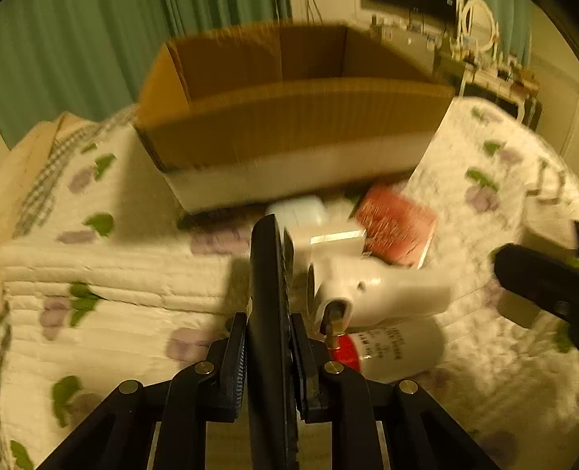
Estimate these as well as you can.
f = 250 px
Next, the distance between pixel <82, 144> and pixel <305, 120>. Report lengths in cm. Return JSON.
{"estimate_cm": 36.1}
Next, the distance between pixel <235, 439> and pixel <257, 329>. Report lengths in cm. Return JSON.
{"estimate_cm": 6.5}
Next, the distance between pixel <221, 398> and pixel <195, 168>. Report lengths in cm. Return JSON.
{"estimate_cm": 12.1}
Please tell me the depth of pixel <195, 168> as seen from the camera. Report lengths in cm. Return JSON.
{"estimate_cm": 13.6}
By how much does the camera's distance to pixel <82, 144> exceed its distance to pixel <272, 133> (cm)? Return JSON.
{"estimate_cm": 13.5}
Which is the more faraway one, pixel <221, 398> or pixel <305, 120>? Return JSON.
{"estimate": "pixel <305, 120>"}
How far does the camera sit from pixel <235, 439> (cm)? Return JSON.
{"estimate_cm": 9.2}
